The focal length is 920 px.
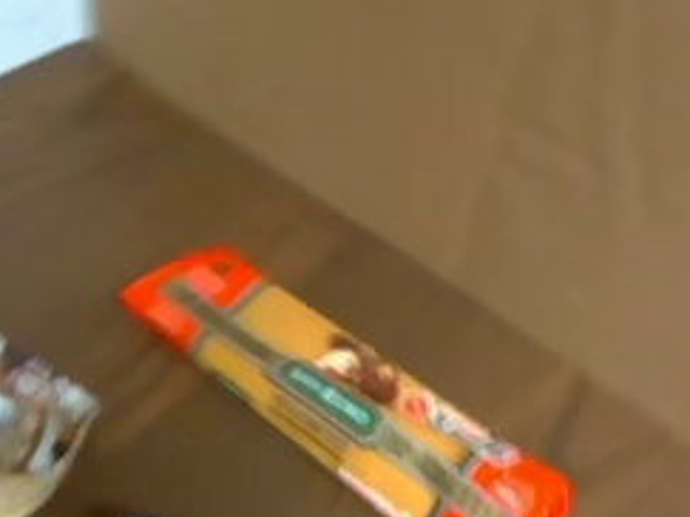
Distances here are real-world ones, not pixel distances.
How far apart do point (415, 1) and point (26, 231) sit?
0.326 m

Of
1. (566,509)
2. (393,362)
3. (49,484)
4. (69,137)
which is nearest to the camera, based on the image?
(49,484)

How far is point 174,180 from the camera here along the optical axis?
731 mm

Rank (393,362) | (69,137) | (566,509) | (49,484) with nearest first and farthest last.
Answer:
(49,484) → (566,509) → (393,362) → (69,137)

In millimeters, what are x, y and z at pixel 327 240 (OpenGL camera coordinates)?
(-14, 15, -706)

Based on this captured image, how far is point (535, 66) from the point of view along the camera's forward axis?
1.784 ft

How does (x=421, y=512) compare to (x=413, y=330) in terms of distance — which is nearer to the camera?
(x=421, y=512)

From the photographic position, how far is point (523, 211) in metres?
0.608

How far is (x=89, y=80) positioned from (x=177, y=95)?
83 millimetres

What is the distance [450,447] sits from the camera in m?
0.549

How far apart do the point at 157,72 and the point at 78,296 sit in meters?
0.251

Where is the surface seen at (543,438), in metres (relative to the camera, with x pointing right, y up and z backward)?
(0.128, -0.116, -0.609)

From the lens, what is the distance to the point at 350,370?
57.8 centimetres

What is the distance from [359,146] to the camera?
0.678 m

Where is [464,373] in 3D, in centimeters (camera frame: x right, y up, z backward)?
(8.0, -7.8, -63.7)

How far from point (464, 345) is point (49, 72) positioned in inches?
17.26

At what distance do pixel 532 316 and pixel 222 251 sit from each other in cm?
22.1

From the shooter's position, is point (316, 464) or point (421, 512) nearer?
point (421, 512)

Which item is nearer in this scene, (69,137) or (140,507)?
(140,507)

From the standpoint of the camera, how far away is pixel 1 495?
0.493m

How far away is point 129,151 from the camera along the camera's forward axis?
74.5 centimetres

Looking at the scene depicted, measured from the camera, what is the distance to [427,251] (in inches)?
27.10

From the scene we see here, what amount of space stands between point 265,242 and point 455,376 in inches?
6.89
